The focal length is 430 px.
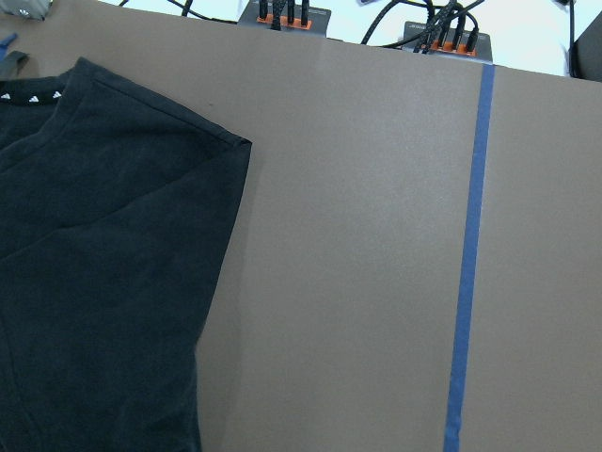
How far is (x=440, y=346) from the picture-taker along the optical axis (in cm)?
29.5

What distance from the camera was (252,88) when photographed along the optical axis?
1.161 feet

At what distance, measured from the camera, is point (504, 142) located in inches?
13.38

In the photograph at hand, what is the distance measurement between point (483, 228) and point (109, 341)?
0.28 meters

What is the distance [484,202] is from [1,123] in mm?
377

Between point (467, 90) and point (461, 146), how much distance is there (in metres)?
0.05

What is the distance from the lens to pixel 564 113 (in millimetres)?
348

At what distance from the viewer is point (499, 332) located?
0.30m

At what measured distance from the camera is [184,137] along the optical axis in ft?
1.10

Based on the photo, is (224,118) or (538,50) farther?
(538,50)

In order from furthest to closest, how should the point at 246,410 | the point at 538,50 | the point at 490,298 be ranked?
the point at 538,50 > the point at 490,298 > the point at 246,410

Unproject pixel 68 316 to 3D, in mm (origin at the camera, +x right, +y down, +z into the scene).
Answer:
(-161, 63, 299)

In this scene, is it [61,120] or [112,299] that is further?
[61,120]

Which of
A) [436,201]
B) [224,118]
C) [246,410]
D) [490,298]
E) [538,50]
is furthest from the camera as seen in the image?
[538,50]

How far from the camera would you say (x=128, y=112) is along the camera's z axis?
1.117ft

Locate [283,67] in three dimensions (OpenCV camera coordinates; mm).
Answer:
(-15, -130, 359)

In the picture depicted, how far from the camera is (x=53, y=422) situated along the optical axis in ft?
0.91

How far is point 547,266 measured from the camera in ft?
1.02

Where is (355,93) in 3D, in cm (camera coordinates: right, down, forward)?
(4.3, -10.6, 35.2)

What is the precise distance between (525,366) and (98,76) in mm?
380

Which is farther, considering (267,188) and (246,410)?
(267,188)

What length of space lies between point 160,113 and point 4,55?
0.15 metres

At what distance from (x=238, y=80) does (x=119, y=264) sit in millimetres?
172
